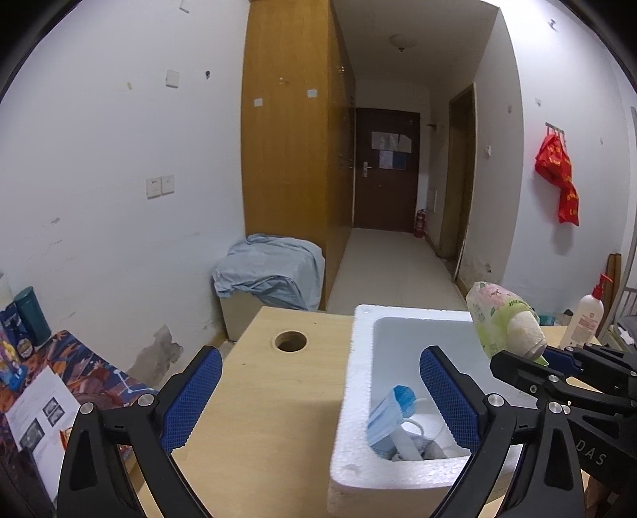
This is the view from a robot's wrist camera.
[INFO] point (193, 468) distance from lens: 20 cm
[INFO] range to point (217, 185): 128 cm
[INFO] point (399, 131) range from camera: 326 cm
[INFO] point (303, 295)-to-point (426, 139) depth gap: 180 cm
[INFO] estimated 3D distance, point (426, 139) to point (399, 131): 46 cm
